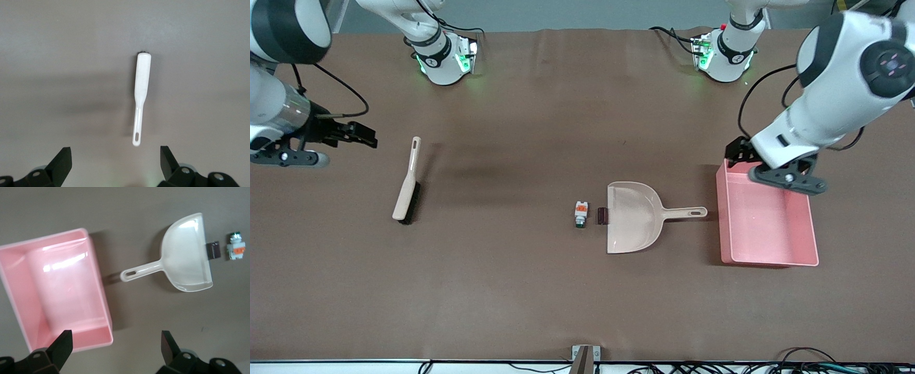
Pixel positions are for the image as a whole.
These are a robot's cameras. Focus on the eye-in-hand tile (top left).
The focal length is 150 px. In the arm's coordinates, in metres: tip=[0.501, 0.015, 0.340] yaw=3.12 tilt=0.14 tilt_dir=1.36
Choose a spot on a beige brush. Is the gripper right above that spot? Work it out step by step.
Beige brush: at (141, 89)
Spot straight below the gripper: (124, 85)
Gap right in the image ≈ 0.053 m
Gap up in the image ≈ -0.002 m
Image right, in the arm's axes = (cos(yaw), sin(yaw)) = (cos(3.12), sin(3.12)) = (-1.000, 0.022)
Image up, in the arm's axes = (-sin(yaw), cos(yaw)) = (-0.022, -1.000)
Move = gap right × image right + gap up × image up = 0.053 × (-1.000, 0.022) + (-0.002) × (-0.022, -1.000) = (-0.053, 0.003) m
Target = tip + move = (0.501, 0.015) + (-0.053, 0.003) = (0.448, 0.018) m
Length of the move = √((-0.053)² + 0.003²) = 0.053 m
Lined up (within 0.02 m)? 0.053 ≥ 0.02, so no
